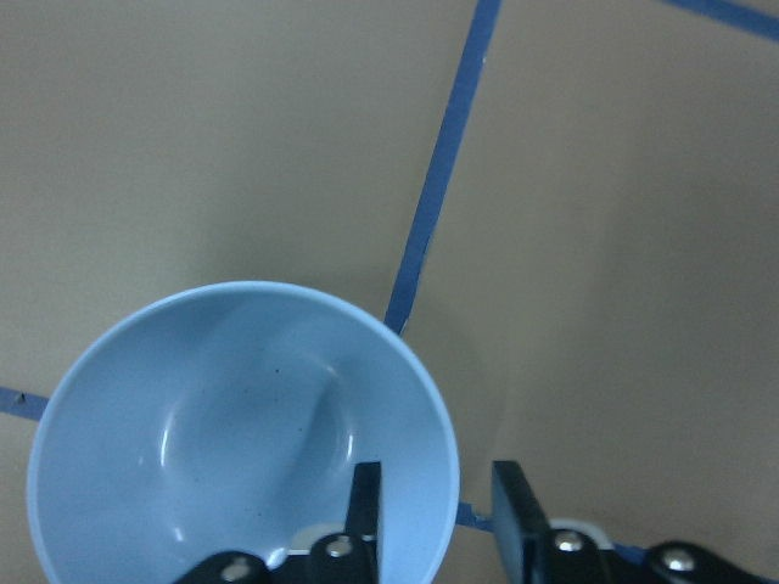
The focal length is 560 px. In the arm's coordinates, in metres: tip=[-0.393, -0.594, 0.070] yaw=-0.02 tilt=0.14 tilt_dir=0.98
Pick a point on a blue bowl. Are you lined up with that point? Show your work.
Blue bowl: pixel (209, 428)
Spot straight below the gripper: (418, 453)
Offset right in the picture ≈ -0.080 m
Offset up in the picture ≈ 0.006 m
Picture right, in the arm's axes = (cos(yaw), sin(yaw)) = (cos(-0.02), sin(-0.02)) = (1.000, -0.020)
Picture up, in the arm's axes = (-sin(yaw), cos(yaw)) = (0.020, 1.000)
Move = offset right · picture right + offset up · picture up = -0.080 · (1.000, -0.020) + 0.006 · (0.020, 1.000) = (-0.080, 0.008) m
Goal = tip + move = (-0.393, -0.594) + (-0.080, 0.008) = (-0.473, -0.586) m
Length of the move = √((-0.080)² + 0.008²) = 0.080 m
Lined up (within 0.02 m)? 0.080 ≥ 0.02, so no
